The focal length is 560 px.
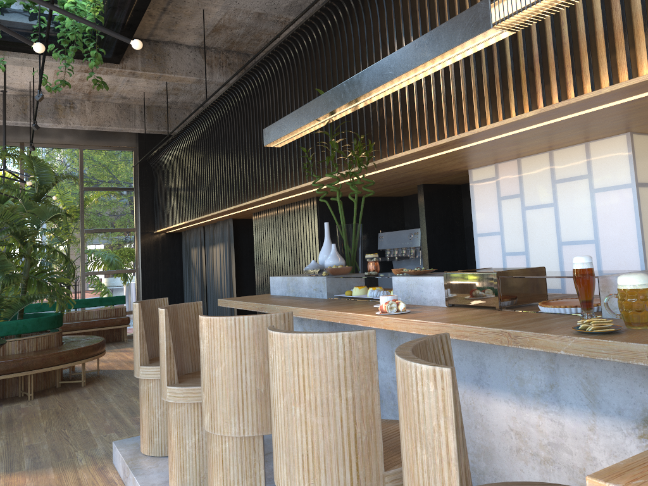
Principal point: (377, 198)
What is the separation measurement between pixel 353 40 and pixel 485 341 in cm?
333

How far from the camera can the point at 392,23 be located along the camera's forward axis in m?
4.32

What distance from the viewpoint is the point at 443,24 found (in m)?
2.81

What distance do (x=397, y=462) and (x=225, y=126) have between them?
651 centimetres

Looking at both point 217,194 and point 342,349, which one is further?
point 217,194

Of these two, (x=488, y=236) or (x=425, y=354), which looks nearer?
(x=425, y=354)

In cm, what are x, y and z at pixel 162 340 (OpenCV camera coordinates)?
(-115, 76, 301)

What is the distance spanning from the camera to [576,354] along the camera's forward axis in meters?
1.68

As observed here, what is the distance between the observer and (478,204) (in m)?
4.95

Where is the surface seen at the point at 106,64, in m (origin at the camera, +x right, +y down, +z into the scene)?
(-3.55, -1.75, 7.36)

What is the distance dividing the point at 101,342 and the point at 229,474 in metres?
5.53

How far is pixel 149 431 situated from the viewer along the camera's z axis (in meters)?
3.59

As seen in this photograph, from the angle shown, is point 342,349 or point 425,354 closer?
point 425,354

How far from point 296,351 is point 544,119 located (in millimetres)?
2126

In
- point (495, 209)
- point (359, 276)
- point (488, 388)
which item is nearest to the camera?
point (488, 388)

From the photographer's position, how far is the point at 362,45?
15.2ft

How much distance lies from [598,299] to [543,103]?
131cm

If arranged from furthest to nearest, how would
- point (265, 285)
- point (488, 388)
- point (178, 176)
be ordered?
point (178, 176) → point (265, 285) → point (488, 388)

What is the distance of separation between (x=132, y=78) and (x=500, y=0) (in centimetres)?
821

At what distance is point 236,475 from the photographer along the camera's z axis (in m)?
2.29

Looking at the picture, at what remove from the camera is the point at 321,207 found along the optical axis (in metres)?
6.45

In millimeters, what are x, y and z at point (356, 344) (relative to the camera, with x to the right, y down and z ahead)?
(-60, 425, 1629)

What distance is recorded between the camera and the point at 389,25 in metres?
4.30
